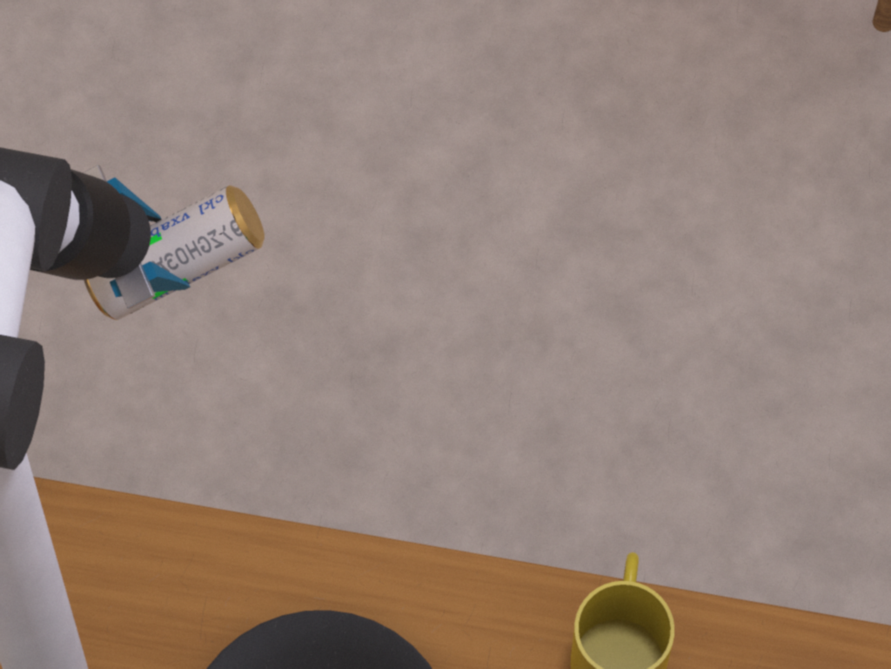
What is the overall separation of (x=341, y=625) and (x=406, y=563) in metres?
0.080

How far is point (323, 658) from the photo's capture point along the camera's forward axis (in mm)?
2175

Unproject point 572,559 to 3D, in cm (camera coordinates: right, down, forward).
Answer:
(14.7, 25.9, 306.9)

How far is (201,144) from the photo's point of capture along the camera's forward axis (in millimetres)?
3279

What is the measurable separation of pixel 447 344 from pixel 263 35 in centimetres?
47.8

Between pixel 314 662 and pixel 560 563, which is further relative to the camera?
pixel 560 563

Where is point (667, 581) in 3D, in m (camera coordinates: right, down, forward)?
(0.255, 0.283, 3.057)

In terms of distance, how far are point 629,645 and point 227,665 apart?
328 mm

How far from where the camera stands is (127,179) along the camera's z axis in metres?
3.261

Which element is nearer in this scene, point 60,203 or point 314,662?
point 60,203

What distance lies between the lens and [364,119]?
328.9 centimetres

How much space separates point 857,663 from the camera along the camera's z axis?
2.176 m

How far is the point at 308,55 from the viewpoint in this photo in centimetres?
332.5

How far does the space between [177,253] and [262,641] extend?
0.361m

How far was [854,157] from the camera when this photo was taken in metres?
3.262

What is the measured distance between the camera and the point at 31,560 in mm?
1645

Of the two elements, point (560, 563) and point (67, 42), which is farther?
point (67, 42)
